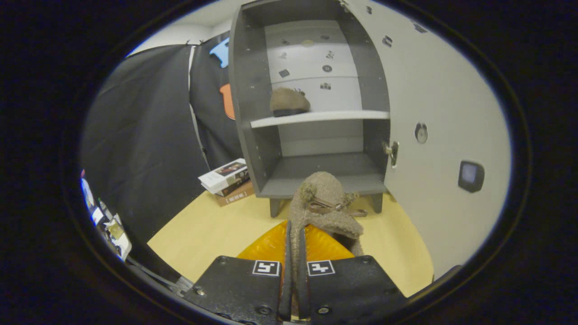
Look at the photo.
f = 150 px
Q1. Please tell me whether the spot at (260,64) or the grey shoe cabinet near (244,90) is farther from the camera.
A1. spot at (260,64)

Q2. What is the depth value of the fuzzy tan shoe near (323,205)? Report lengths in cm. Leave out the unit.
A2. 15.0

Q3. Based on this photo, what's the distance between the pale wooden table near (216,230) and the spot at (365,105)? Report lengths in cm. Leave out the unit.
A3. 72.3

